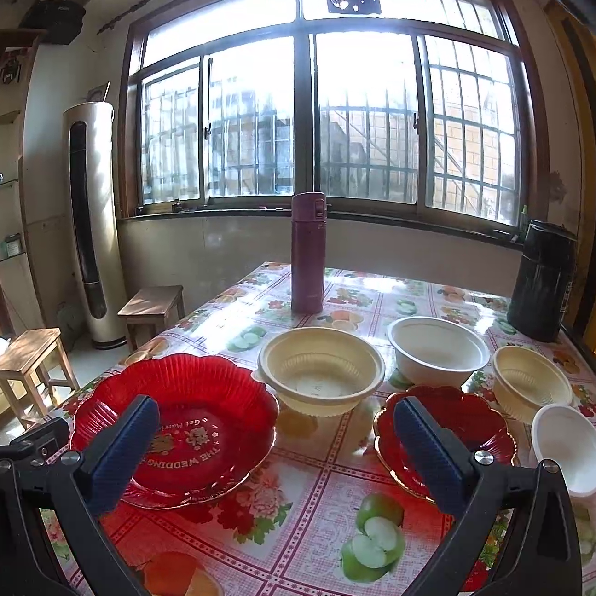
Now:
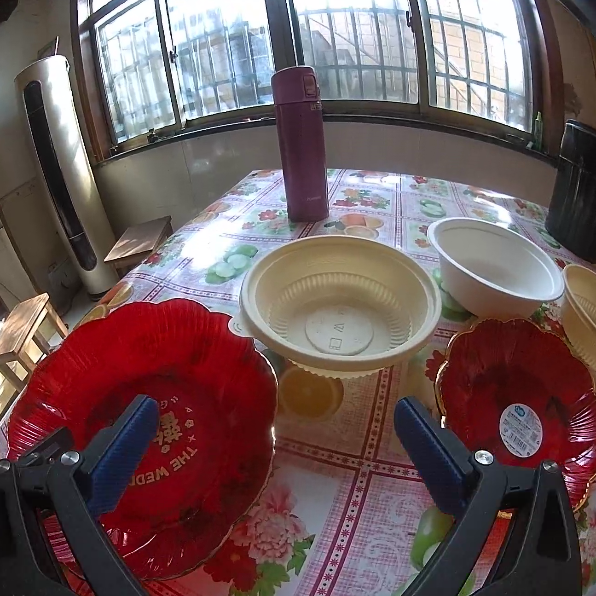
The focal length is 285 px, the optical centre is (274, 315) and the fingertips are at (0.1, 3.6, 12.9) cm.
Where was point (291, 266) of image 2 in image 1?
[290, 345]
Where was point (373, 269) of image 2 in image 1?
[346, 352]
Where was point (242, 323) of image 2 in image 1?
[259, 375]
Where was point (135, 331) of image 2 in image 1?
[179, 372]
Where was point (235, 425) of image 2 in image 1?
[247, 435]
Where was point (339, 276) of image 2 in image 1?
[323, 356]
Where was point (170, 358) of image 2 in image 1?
[203, 393]
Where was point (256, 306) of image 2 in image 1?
[267, 367]
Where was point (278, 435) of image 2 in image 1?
[274, 444]
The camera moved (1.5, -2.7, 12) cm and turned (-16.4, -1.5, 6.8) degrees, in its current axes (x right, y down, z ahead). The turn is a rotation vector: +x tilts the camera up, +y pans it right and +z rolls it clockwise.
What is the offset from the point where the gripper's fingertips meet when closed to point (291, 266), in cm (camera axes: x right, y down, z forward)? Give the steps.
Same point in image 1: (290, 345)
Lens distortion: small
Without the rotation = (290, 345) rotated by (16.4, 1.5, -6.8) degrees = (296, 260)
Parallax in y = 260 - 266 = -6 px, too small to triangulate
Estimated depth: about 24.1 cm
Right of the camera = (x - centre x) * depth / focal length = (291 - 274) * 24.1 / 285 = 1.4 cm
Down from the camera = (y - centre y) * depth / focal length = (266 - 315) * 24.1 / 285 = -4.1 cm
Offset = (right, down, depth) - fingertips = (1.4, -4.1, 24.1) - (0.1, 3.6, 12.9) = (1.3, -7.7, 11.2) cm
Between the fingers? no
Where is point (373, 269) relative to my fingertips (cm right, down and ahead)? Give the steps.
Same point in image 1: (346, 352)
Lens distortion: too large to triangulate
Estimated depth: about 23.9 cm
Right of the camera: about 8.8 cm
Down from the camera: about -4.1 cm
Offset = (right, down, depth) - fingertips = (8.8, -4.1, 23.9) - (0.1, 3.6, 12.9) = (8.7, -7.7, 11.0) cm
Between the fingers? no
